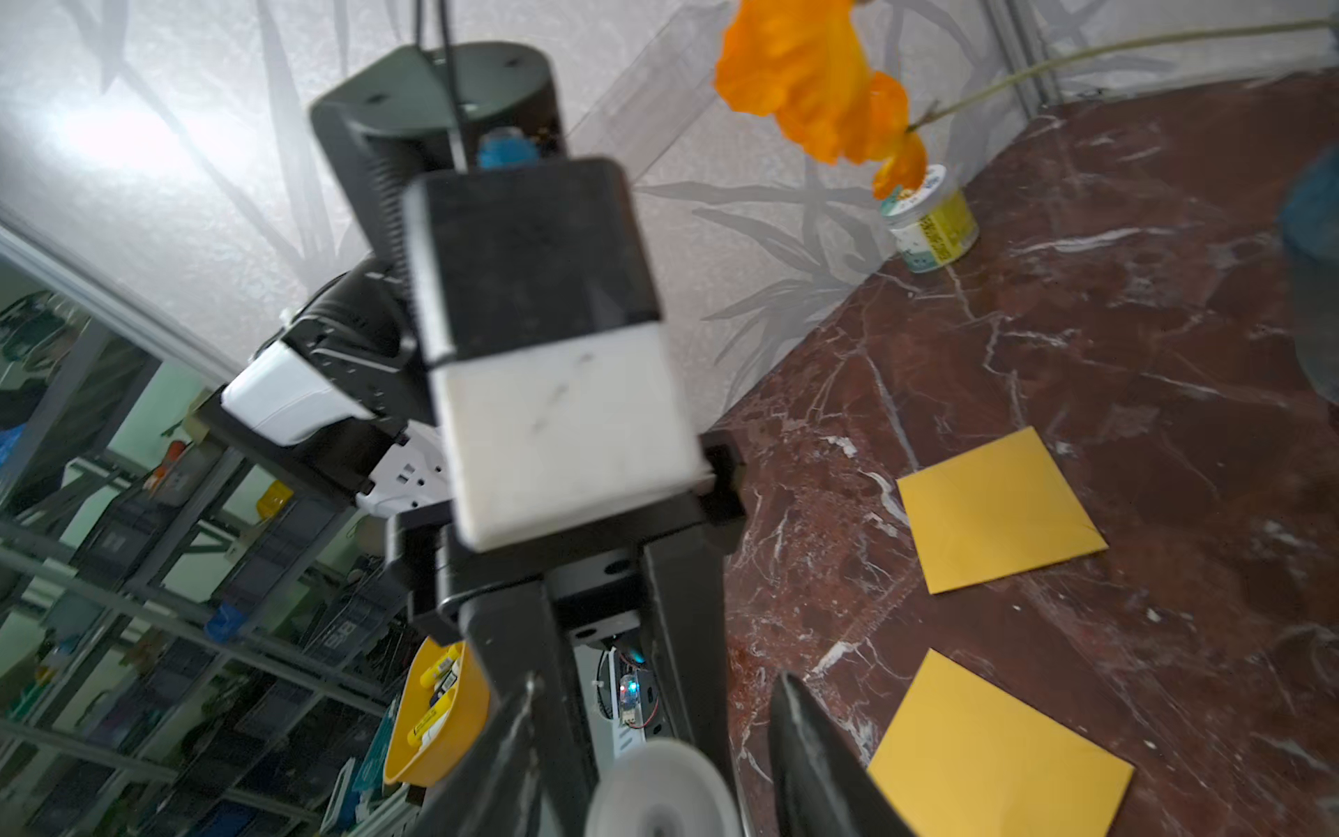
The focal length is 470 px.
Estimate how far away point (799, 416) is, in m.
0.601
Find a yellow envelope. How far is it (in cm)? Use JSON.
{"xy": [997, 515], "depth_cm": 36.0}
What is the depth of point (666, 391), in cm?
5.9
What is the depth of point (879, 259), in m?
0.705
